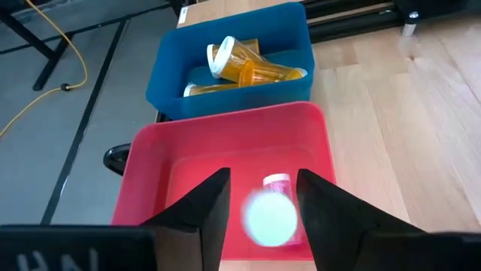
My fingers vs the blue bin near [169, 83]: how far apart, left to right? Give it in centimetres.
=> 10.2 centimetres to the left
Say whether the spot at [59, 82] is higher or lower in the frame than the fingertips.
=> higher
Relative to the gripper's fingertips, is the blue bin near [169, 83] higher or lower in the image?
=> higher
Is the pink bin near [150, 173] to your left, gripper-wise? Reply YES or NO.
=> YES
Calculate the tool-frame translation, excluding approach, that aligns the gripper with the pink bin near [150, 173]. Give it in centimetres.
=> 10.4 centimetres to the left, 6.2 centimetres down
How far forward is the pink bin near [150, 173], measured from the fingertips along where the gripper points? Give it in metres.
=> 0.122 metres
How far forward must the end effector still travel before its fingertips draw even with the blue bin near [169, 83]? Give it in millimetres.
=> 210 millimetres
